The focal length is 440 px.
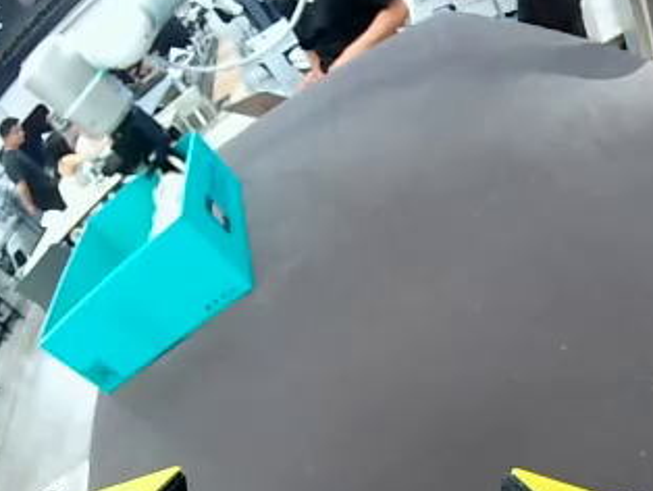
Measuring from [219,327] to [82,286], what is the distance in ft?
1.059

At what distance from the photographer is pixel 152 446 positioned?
455 millimetres

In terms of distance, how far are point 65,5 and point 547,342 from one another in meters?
6.919

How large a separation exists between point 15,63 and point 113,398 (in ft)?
21.673

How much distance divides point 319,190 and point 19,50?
261.37 inches

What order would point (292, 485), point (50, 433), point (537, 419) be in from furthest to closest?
point (50, 433) → point (292, 485) → point (537, 419)

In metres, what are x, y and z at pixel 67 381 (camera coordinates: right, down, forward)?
(-1.856, 0.893, 2.627)

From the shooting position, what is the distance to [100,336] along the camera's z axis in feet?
1.741

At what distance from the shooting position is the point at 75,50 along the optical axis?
55.2 centimetres

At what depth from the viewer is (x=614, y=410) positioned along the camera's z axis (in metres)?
0.232

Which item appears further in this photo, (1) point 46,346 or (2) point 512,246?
(1) point 46,346

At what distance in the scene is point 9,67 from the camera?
4.753 m

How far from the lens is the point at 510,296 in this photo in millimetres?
345

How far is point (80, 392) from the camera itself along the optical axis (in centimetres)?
240.5

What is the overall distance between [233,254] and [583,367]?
1.406ft

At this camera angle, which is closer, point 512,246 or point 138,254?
point 512,246

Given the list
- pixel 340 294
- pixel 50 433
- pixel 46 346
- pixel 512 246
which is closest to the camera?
pixel 512 246

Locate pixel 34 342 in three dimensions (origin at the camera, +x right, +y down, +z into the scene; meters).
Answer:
(-3.008, 0.866, 3.710)

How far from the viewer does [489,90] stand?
59.9 centimetres

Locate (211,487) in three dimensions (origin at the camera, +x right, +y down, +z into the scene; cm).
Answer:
(-11.5, 22.9, 36.7)

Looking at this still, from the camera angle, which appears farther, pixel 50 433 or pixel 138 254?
pixel 50 433

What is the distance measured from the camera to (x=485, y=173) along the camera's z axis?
472 millimetres

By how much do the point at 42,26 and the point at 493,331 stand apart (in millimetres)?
6937
